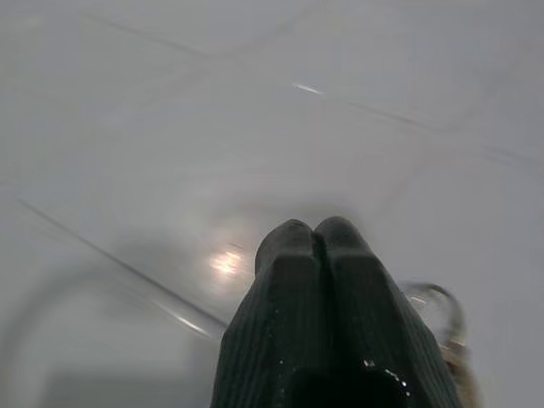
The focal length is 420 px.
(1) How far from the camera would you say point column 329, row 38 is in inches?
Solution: 8.2 inches
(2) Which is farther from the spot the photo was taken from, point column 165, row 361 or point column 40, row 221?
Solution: Point column 40, row 221
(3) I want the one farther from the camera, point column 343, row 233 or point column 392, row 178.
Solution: Point column 392, row 178
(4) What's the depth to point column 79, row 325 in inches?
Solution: 4.3 inches
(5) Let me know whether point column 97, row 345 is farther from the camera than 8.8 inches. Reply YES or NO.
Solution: NO
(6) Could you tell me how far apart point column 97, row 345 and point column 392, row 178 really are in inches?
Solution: 4.1 inches
